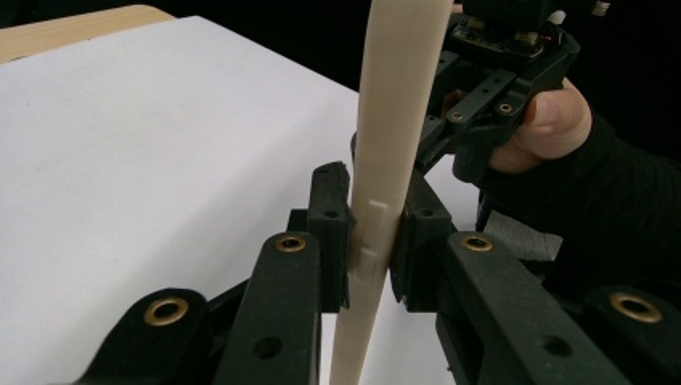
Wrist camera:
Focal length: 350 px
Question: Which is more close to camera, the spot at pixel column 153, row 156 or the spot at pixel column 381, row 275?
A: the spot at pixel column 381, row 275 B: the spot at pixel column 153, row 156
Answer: A: the spot at pixel column 381, row 275

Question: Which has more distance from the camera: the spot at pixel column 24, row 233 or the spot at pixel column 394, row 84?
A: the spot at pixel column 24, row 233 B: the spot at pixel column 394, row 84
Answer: A: the spot at pixel column 24, row 233

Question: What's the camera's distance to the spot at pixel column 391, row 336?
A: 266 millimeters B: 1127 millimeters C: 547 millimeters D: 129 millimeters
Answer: A: 266 millimeters

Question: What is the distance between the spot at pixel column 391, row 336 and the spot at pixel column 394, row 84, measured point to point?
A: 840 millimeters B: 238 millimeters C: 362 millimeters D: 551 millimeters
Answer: B: 238 millimeters

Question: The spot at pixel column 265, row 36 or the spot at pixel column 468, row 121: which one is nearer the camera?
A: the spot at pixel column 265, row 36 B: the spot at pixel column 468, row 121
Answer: B: the spot at pixel column 468, row 121

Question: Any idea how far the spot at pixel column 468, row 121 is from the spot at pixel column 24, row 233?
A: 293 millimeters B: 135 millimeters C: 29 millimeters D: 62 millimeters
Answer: A: 293 millimeters

